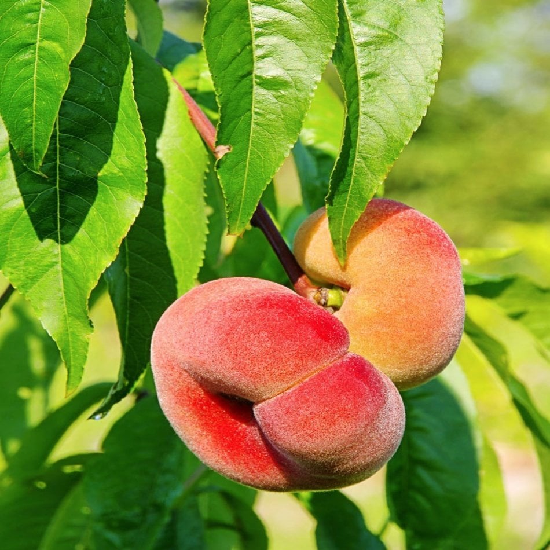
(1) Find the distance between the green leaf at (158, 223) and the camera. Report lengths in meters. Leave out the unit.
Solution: 0.322
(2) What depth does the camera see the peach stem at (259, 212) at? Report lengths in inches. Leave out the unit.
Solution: 12.3
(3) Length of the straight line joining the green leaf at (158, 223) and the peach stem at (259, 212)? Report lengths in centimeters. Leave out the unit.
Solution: 2.9
